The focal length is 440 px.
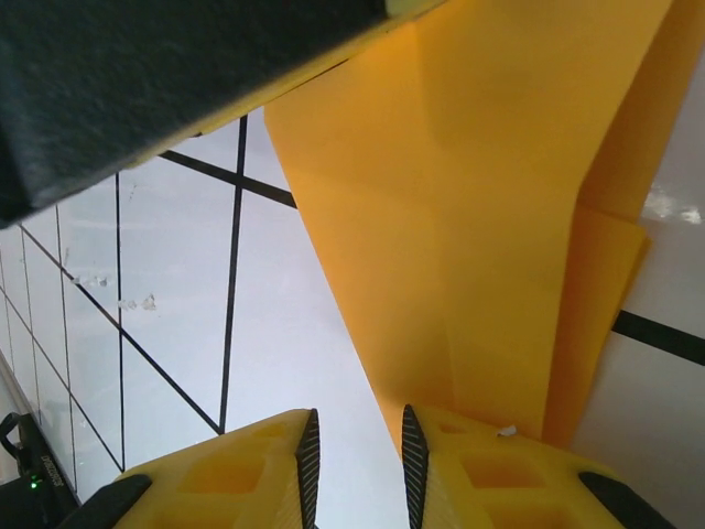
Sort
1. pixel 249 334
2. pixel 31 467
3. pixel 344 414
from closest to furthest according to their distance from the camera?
pixel 344 414, pixel 249 334, pixel 31 467

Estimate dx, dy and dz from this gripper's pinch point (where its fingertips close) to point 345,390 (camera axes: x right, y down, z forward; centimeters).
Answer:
(-0.4, -0.1, 2.7)

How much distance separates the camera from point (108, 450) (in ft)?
0.93

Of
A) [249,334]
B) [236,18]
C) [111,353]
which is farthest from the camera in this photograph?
[111,353]

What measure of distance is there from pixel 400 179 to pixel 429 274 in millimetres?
22

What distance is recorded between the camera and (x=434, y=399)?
0.10 metres

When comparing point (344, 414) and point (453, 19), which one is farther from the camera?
point (344, 414)

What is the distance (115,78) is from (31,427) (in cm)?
52.6

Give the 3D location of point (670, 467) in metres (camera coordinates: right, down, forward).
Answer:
(0.052, 0.032, 0.070)

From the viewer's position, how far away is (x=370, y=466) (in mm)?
118

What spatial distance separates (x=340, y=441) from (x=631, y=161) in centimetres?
9.9

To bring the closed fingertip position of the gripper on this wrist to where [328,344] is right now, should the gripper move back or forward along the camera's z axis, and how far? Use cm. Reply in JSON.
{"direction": "forward", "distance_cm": 2.9}

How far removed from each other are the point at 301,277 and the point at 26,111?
0.304 feet

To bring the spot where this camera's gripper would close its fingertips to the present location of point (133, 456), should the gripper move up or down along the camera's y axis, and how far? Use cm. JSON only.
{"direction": "down", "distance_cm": 7.4}

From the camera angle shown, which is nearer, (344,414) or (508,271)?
(508,271)

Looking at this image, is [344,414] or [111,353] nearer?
[344,414]

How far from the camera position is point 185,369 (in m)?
0.19

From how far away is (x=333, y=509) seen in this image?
0.431ft

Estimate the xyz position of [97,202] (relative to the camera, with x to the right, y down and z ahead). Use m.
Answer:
(-0.134, -0.035, 0.227)

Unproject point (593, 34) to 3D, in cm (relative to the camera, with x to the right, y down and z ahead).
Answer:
(3.8, -3.7, 6.8)

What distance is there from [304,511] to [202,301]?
10.4 centimetres

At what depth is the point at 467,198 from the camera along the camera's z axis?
0.09m

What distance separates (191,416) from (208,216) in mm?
92

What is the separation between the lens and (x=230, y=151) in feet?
0.46

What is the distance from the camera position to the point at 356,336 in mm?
113

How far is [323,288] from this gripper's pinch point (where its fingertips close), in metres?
0.04

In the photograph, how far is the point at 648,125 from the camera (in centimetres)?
6.5
